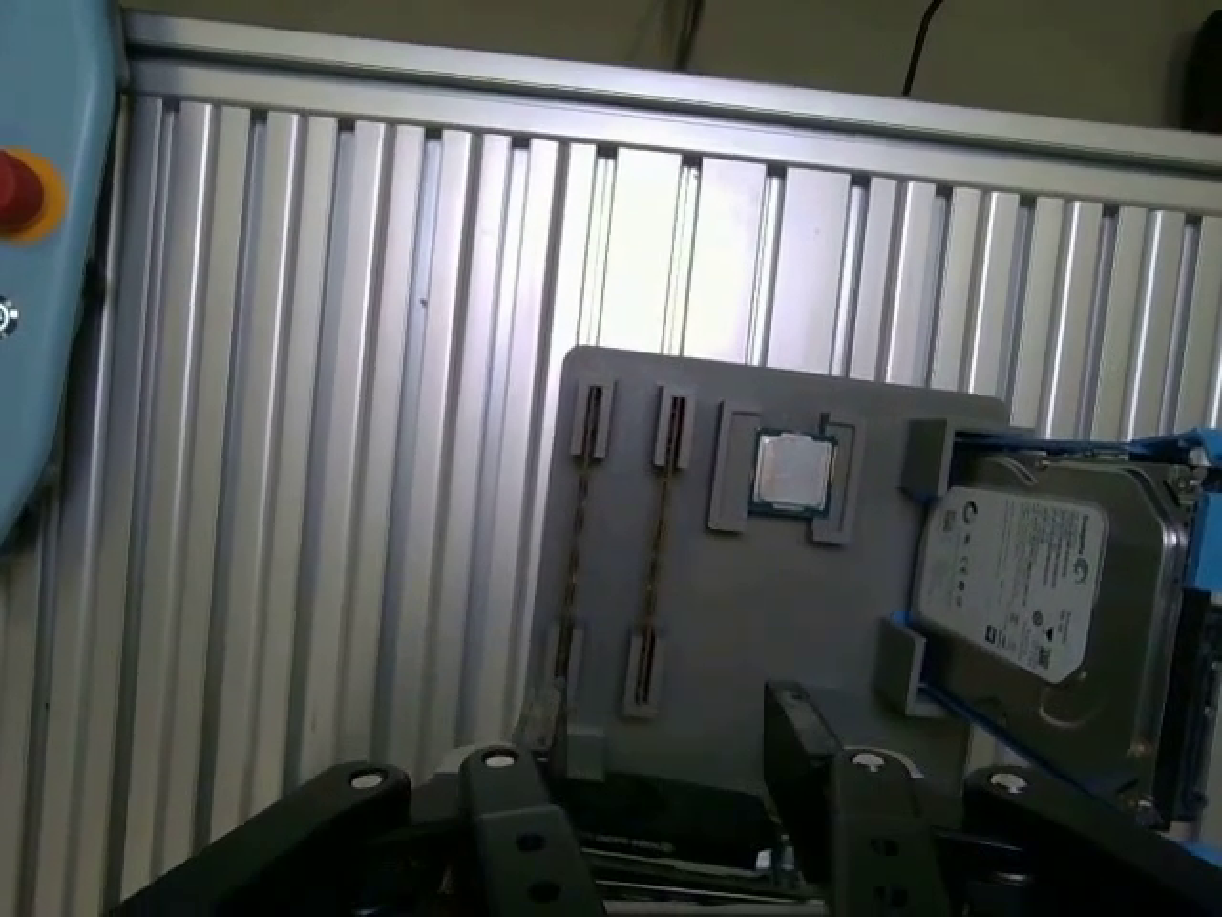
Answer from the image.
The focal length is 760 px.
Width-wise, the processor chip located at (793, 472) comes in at 3.5 centimetres.
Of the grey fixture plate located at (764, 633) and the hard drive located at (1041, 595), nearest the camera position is the hard drive.
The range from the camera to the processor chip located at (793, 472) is 33.2 centimetres.
